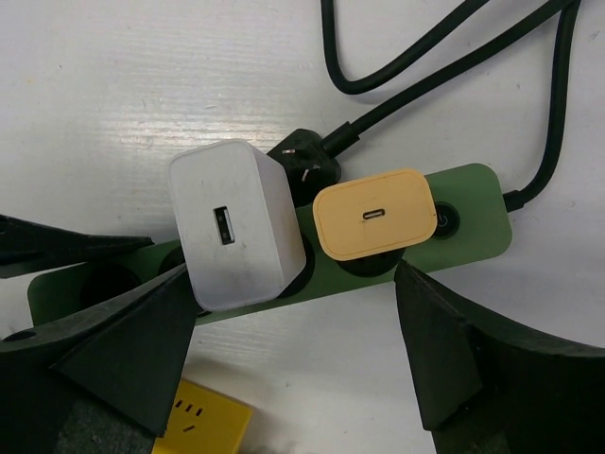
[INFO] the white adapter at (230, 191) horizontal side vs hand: left
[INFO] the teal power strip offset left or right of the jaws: right: 3 inches
